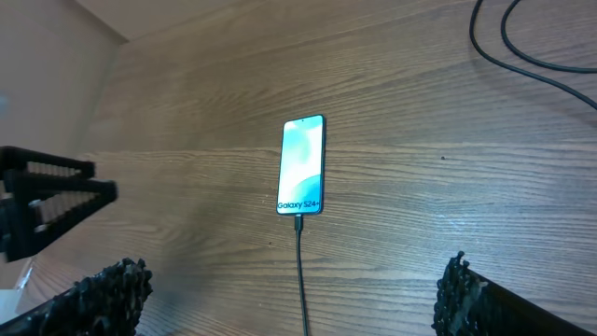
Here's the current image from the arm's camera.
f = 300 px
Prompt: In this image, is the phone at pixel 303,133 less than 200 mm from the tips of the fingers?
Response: No

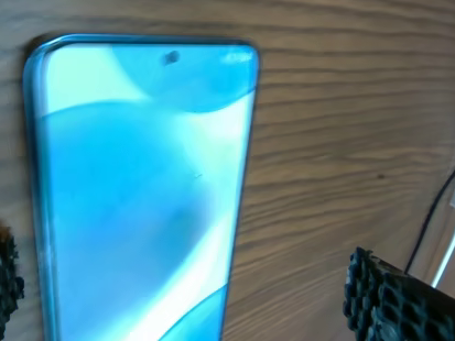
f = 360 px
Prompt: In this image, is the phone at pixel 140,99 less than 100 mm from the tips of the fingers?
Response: Yes

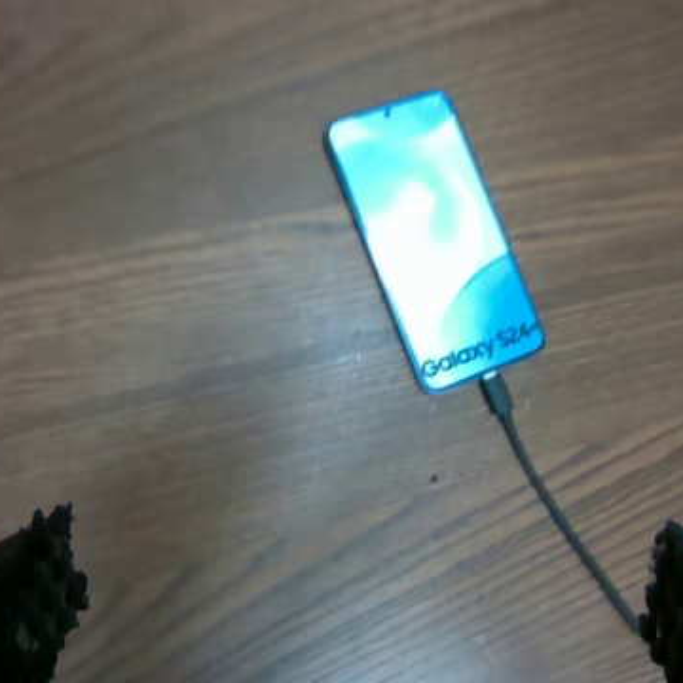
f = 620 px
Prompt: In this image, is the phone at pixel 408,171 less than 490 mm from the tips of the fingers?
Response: Yes

